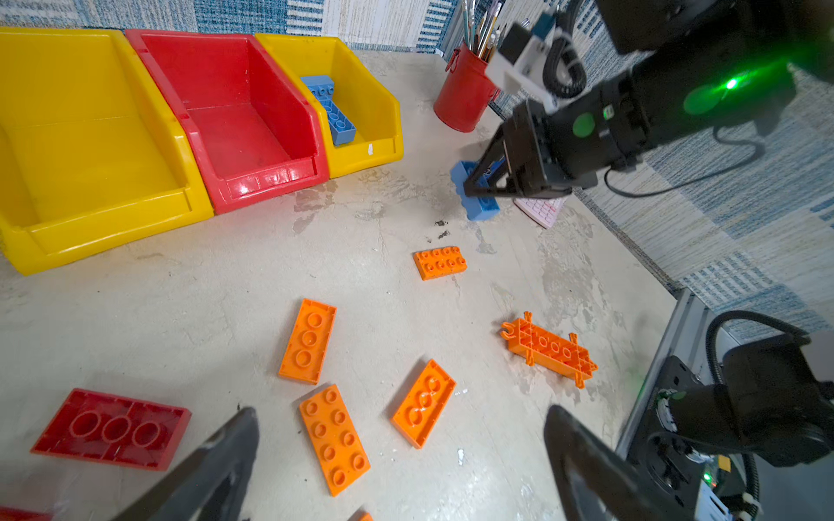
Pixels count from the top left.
**Question:** Does moving the orange brick located at <302, 362> a short way to the left in the image take it farther from the blue brick located at <482, 207>?
**Answer:** yes

**Question:** If a finger tracing straight across the picture must touch the orange brick located at <302, 362> before the blue brick located at <482, 207>, does it start from the left or right?
**Answer:** left

**Question:** Trimming the picture strip by strip from its bottom, does the blue brick located at <482, 207> survive longer than the orange lego located at <418, 413>?
**Answer:** yes

